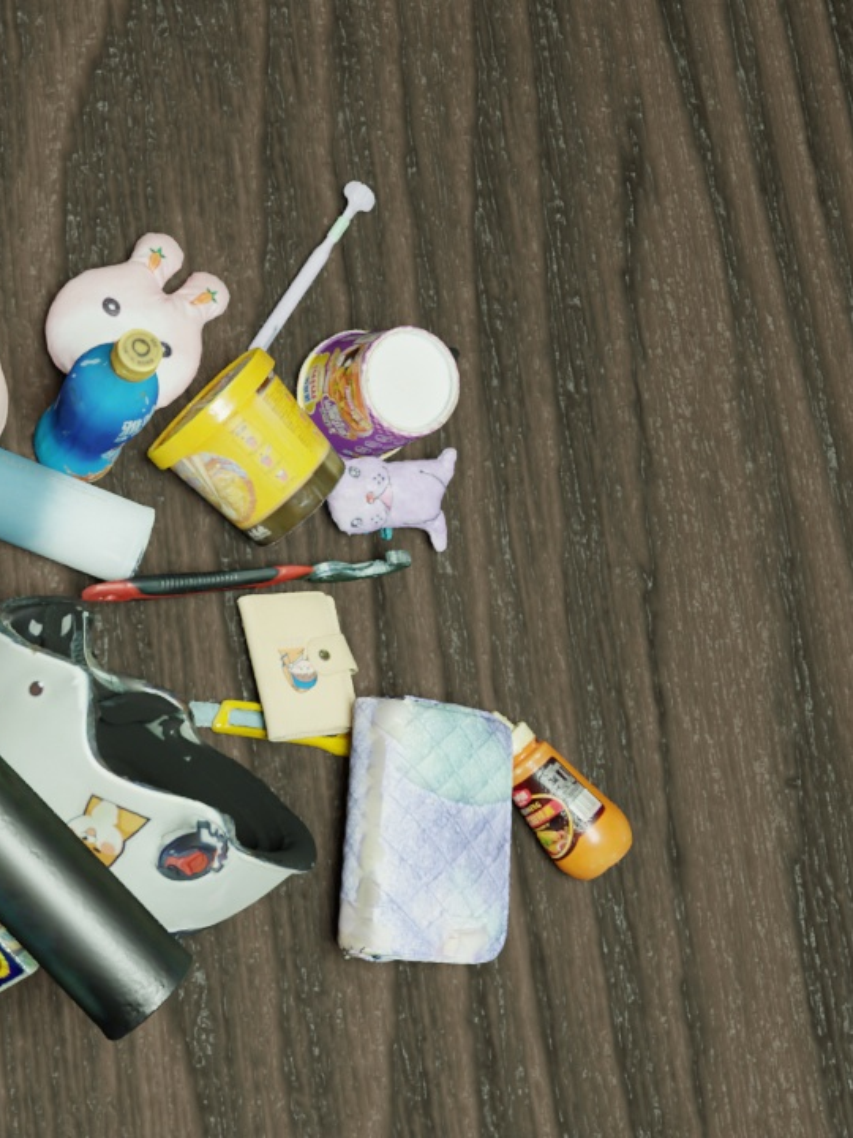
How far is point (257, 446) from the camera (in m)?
1.048
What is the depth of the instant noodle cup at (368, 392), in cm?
114.7
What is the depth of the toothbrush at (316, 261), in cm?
120.3
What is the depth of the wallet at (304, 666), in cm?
111.9
